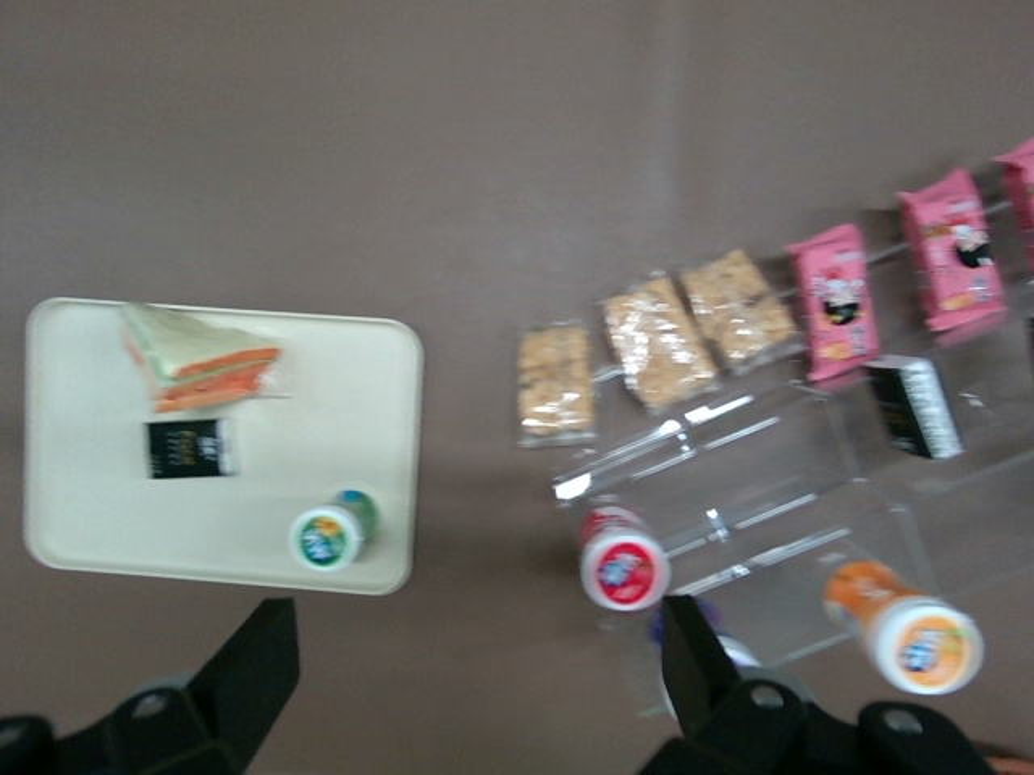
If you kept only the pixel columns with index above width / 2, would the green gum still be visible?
No.
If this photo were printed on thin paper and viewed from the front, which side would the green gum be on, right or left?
Left.
